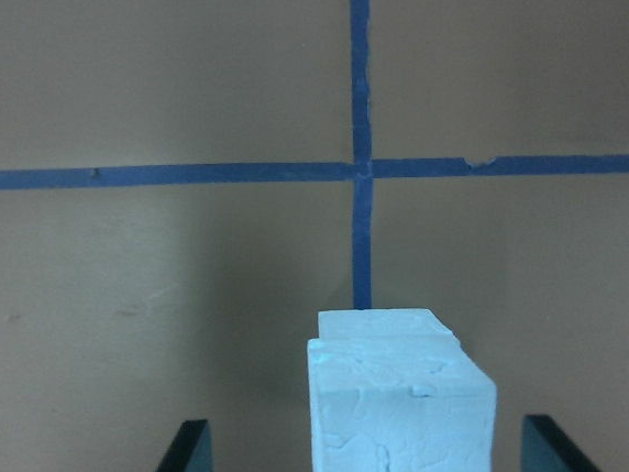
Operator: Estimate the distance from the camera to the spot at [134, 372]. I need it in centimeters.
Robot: 28.1
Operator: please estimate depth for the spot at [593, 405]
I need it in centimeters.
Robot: 28.6
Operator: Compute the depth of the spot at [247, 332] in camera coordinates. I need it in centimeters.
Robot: 27.9
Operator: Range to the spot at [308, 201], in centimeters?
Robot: 27.0
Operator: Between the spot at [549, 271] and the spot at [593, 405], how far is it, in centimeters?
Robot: 8.4
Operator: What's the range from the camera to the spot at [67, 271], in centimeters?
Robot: 27.4
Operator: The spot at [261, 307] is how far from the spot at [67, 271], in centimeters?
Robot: 10.5
